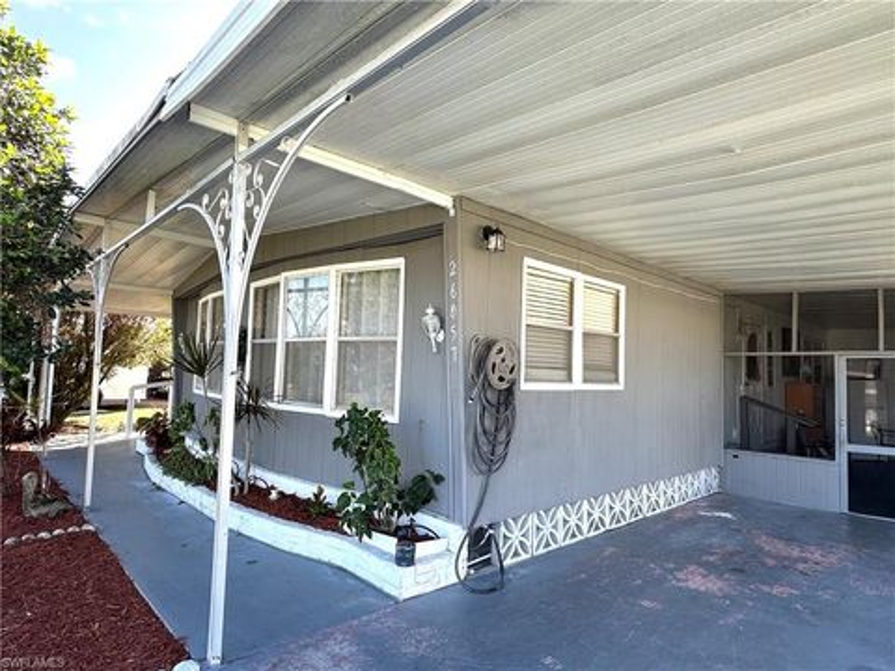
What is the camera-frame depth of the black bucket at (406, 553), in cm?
375.6
